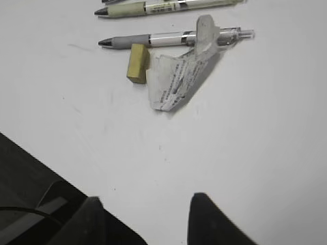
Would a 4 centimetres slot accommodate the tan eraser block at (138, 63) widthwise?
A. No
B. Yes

B.

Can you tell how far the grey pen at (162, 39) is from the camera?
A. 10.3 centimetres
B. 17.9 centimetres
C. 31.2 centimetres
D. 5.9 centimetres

C.

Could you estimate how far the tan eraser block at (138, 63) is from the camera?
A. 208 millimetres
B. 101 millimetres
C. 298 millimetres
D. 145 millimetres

C.

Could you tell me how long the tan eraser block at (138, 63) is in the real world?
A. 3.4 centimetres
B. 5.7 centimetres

A.

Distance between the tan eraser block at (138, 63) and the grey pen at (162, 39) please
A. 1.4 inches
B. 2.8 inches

A.

